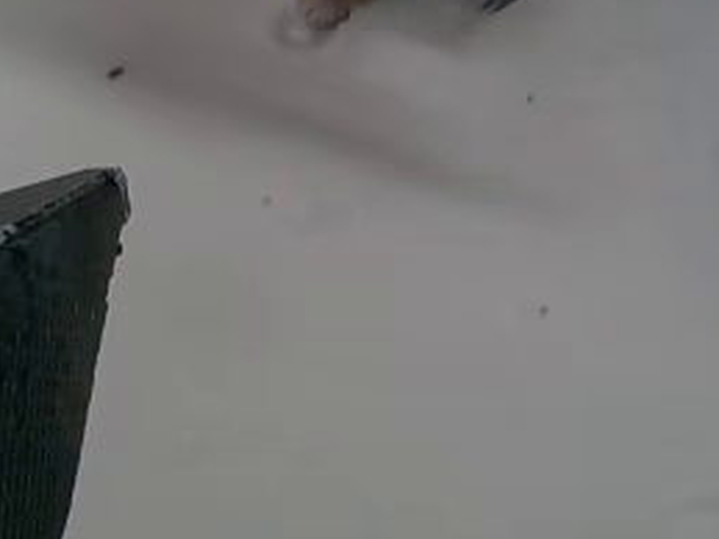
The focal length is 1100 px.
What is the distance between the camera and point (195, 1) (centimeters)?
24.2 centimeters

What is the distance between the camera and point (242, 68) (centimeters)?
23.6 centimeters

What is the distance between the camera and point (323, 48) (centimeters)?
23.9 centimeters

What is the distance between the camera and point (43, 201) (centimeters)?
8.8 centimeters

